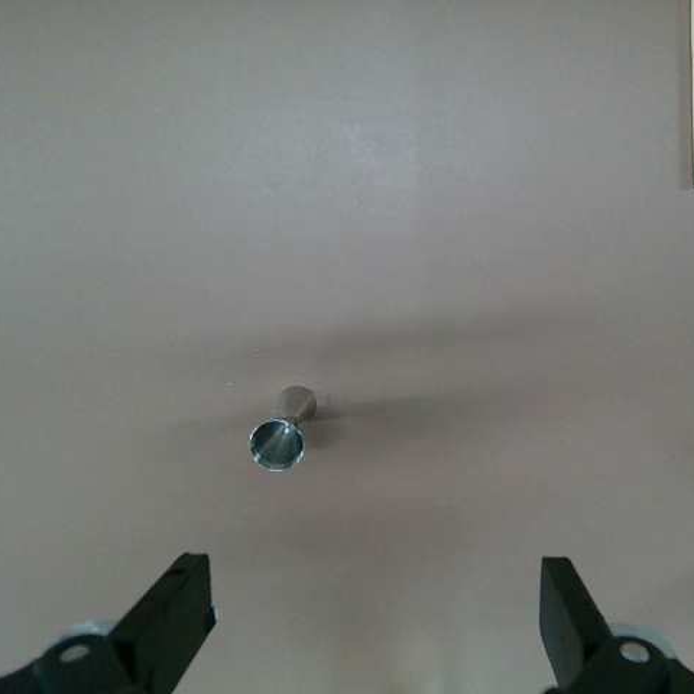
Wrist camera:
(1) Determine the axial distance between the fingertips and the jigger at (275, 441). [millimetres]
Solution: The fingertips would draw level with the jigger at (275, 441) after a forward move of 337 millimetres.
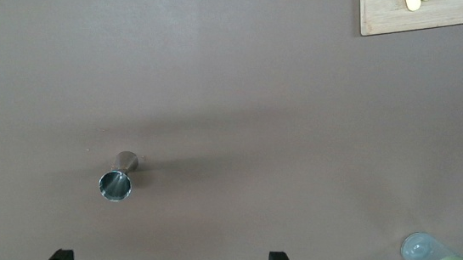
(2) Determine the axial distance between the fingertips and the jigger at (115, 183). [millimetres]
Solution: The fingertips would draw level with the jigger at (115, 183) after a forward move of 338 millimetres.
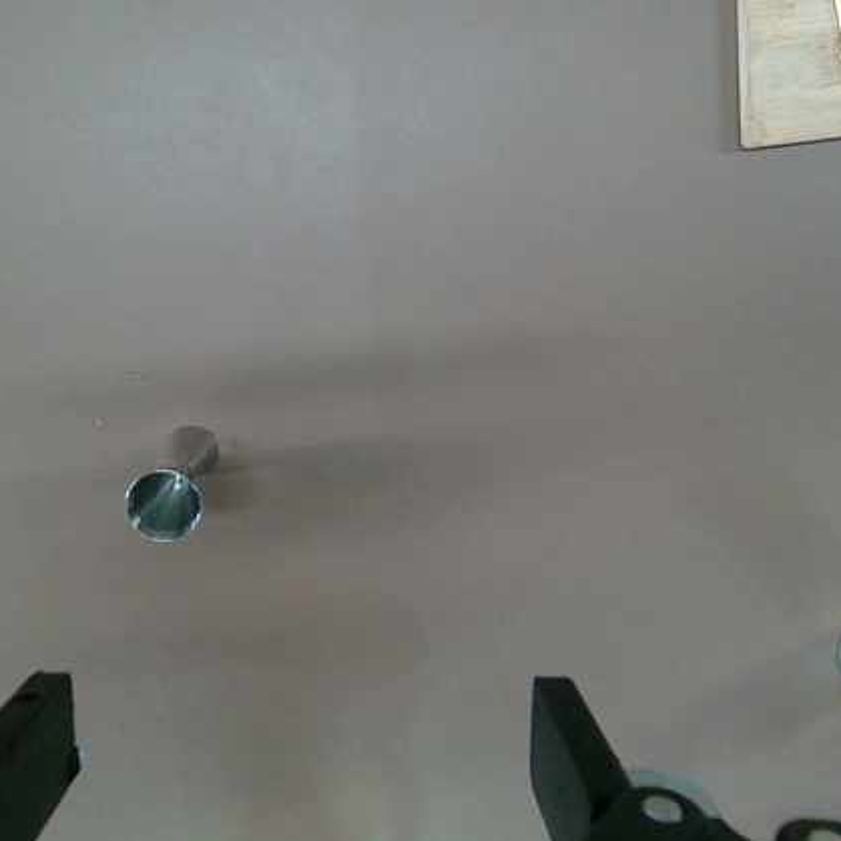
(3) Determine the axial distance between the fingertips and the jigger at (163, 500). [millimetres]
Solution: The fingertips would draw level with the jigger at (163, 500) after a forward move of 342 millimetres.
